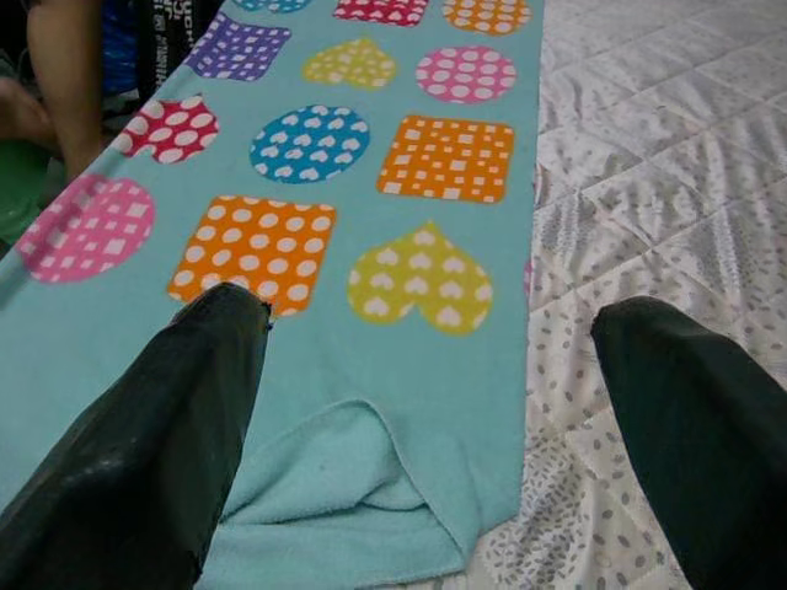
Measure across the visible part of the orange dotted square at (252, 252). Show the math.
Actual size ≈ 13.4 cm
Opposite edges: (188, 243), (322, 263)
Size in pixels = √((322 - 188)² + (263 - 243)²) = 135 px
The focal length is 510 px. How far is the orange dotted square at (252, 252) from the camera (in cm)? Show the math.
Depth = focal length · actual size / size in pixels = 510 · 13.4 / 135 = 50.6 cm
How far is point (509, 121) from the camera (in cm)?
58.8
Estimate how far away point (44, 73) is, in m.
0.887
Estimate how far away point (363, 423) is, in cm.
36.3
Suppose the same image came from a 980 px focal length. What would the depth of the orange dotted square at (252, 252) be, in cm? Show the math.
Depth = focal length · actual size / size in pixels = 980 · 13.4 / 135 = 97.3 cm
